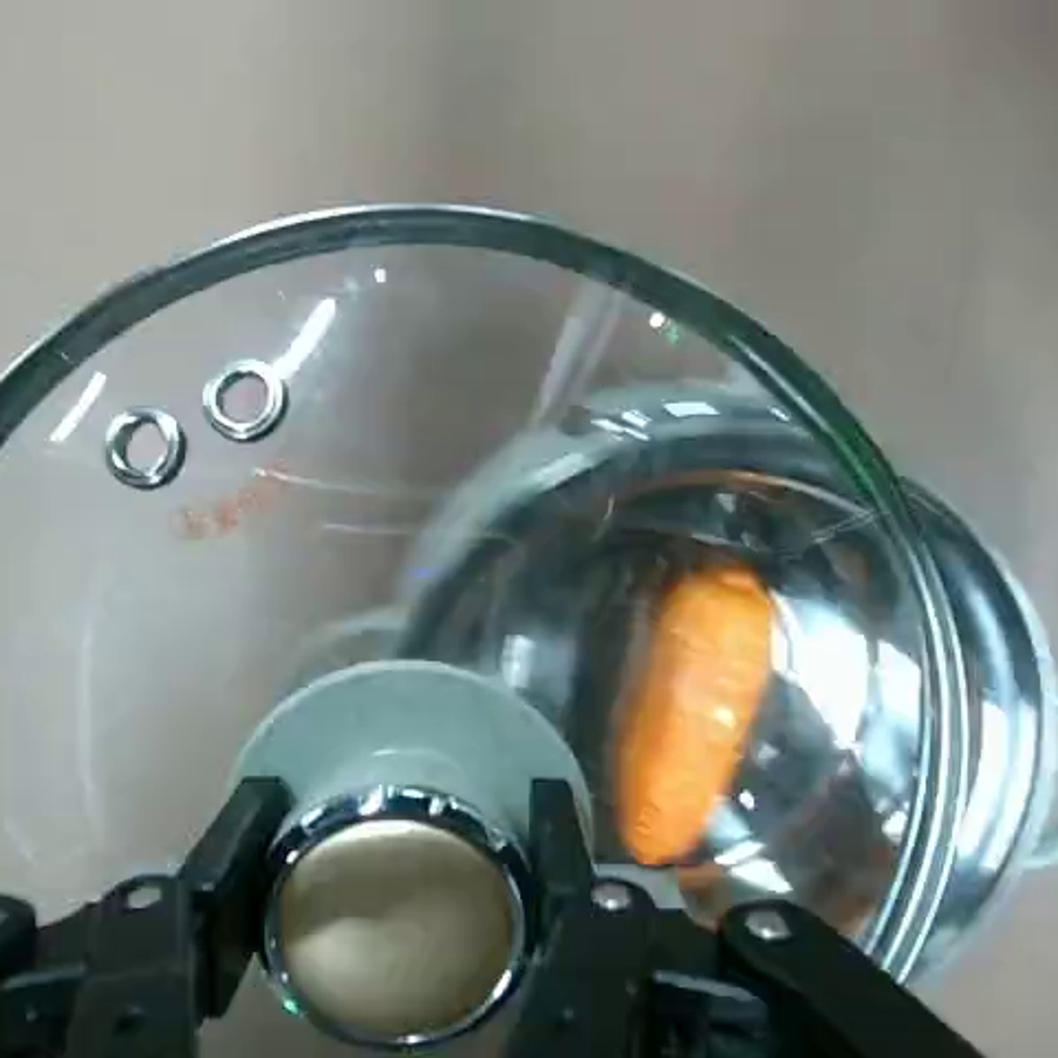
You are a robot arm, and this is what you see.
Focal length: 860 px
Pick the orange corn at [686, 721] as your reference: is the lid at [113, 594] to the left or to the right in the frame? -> Left
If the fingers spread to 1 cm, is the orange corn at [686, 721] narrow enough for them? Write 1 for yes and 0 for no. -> 0
